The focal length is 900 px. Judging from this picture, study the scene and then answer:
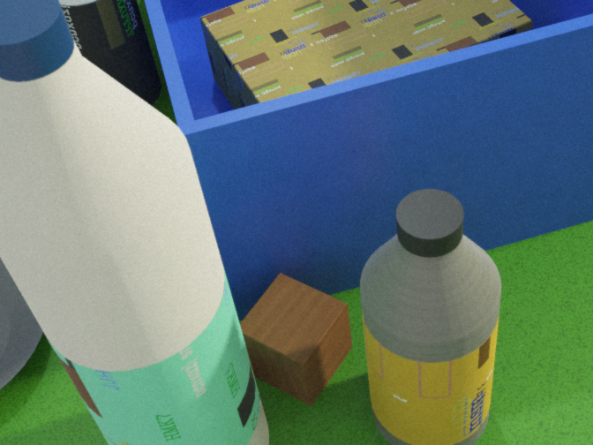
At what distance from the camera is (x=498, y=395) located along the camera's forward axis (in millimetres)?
534

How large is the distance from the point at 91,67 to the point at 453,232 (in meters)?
0.17

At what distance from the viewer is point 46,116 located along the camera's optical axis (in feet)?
1.02

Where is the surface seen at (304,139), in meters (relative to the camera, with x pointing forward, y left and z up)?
(0.487, -0.005, 0.045)

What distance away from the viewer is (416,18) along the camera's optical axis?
66.9 cm

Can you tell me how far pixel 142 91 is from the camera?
2.356 ft

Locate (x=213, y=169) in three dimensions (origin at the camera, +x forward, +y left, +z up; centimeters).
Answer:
(48.5, 4.5, 2.9)

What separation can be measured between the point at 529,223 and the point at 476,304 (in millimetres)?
192

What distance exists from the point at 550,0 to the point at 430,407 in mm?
356

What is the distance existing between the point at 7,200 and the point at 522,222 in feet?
1.21

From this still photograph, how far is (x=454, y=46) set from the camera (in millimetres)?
643

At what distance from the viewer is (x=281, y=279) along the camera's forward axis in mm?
548

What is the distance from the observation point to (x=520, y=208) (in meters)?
0.58

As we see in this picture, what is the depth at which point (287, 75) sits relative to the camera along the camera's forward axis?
0.64 meters

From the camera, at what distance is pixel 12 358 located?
57.5 cm

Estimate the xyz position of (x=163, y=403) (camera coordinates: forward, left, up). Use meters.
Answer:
(0.415, 0.062, -0.084)
